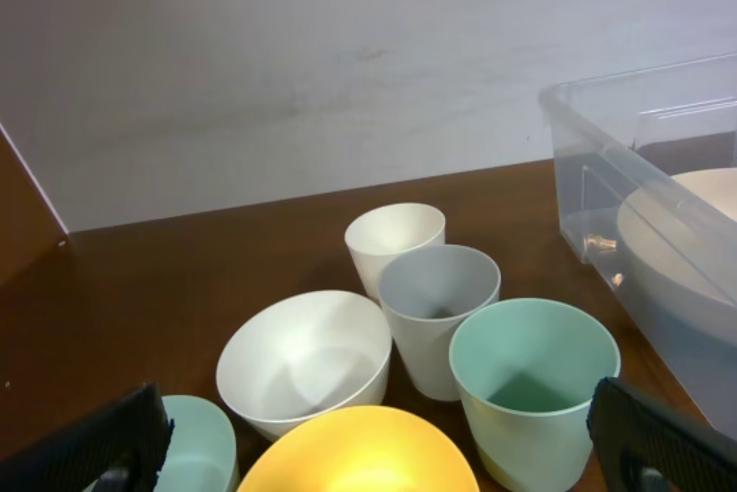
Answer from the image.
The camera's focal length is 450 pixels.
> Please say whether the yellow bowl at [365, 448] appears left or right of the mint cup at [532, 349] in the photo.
left
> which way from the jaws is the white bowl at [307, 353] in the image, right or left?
left
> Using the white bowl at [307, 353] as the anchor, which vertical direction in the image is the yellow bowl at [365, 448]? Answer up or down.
down
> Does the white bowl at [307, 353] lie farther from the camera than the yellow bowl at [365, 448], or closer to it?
farther
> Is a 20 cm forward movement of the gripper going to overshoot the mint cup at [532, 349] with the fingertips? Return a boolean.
True
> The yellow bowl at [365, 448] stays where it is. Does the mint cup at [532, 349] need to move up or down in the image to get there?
down
